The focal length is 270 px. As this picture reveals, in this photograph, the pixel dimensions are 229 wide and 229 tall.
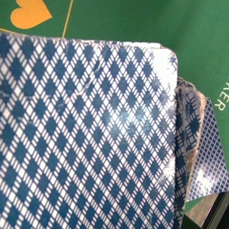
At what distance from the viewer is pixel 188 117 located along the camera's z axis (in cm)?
6.1

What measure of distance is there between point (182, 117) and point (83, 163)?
0.03m

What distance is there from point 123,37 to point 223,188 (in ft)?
0.52

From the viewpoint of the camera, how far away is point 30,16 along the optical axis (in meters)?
0.21

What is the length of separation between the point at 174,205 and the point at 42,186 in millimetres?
32

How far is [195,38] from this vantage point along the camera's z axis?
0.25 metres

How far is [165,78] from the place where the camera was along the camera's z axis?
0.06 metres

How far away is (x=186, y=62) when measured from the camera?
247 mm

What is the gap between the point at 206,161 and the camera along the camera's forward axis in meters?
0.25

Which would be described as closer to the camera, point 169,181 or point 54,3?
point 169,181

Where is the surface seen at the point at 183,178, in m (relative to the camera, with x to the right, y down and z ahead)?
(0.015, 0.014, 0.063)

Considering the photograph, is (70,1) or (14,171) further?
(70,1)

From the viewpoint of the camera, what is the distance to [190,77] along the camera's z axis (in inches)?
9.77

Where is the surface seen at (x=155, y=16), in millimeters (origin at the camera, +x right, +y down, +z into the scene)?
(35, -83, 238)

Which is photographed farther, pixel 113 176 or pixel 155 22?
pixel 155 22

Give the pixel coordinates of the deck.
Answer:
(15, 155)

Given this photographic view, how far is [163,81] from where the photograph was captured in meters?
0.06
